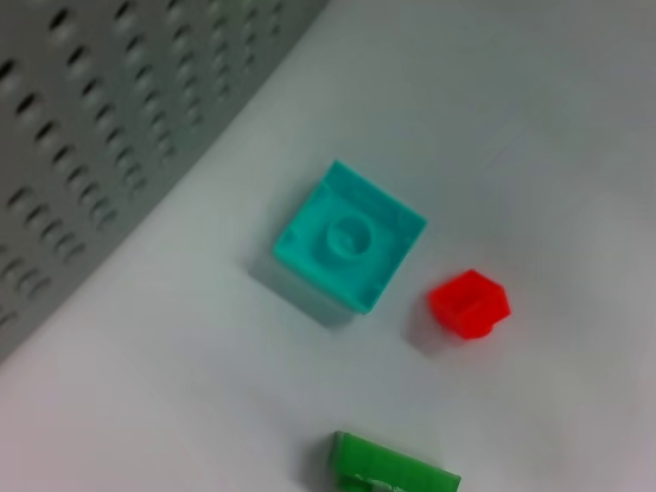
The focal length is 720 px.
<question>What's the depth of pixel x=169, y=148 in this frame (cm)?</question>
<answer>About 17.0 centimeters.</answer>
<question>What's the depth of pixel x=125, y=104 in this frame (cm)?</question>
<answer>About 13.0 centimeters.</answer>
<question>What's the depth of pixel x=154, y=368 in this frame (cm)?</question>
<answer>About 19.5 centimeters.</answer>
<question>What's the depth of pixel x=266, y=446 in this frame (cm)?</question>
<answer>About 19.4 centimeters.</answer>
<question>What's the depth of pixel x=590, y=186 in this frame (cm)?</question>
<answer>About 22.3 centimeters.</answer>
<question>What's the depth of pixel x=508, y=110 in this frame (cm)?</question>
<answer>About 22.5 centimeters.</answer>
